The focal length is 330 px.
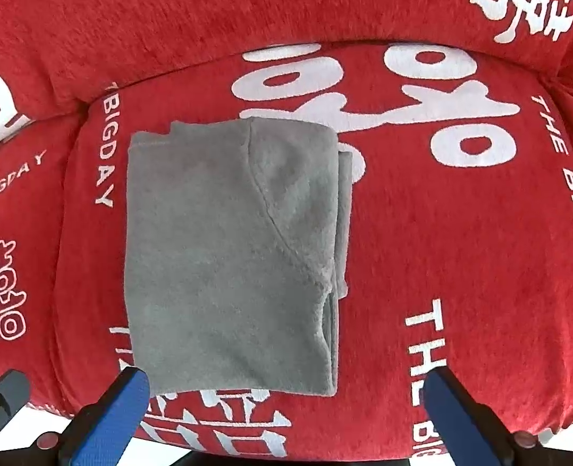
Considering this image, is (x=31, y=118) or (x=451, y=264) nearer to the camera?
(x=451, y=264)

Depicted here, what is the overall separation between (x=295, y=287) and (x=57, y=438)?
246 mm

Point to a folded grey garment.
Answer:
(230, 260)

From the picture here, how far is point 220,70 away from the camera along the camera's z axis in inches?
15.80

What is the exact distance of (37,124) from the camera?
46.4cm

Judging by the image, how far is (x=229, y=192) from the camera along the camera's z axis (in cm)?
32.3

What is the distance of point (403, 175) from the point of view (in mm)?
333

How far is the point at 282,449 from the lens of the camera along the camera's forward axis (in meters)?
0.33

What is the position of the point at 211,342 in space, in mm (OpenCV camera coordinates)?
(-73, 106, 299)

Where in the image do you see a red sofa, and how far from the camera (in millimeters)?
(480,255), 305 millimeters

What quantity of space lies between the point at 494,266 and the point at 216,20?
42.0 cm

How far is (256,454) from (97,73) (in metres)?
0.56

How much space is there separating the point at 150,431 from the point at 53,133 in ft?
1.73

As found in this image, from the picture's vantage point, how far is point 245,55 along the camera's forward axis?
1.300 ft

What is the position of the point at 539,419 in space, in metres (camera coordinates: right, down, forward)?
(0.336, 0.228, 0.277)

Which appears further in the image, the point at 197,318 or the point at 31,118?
the point at 31,118

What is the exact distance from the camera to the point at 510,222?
0.31m

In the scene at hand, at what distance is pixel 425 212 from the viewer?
12.67 inches
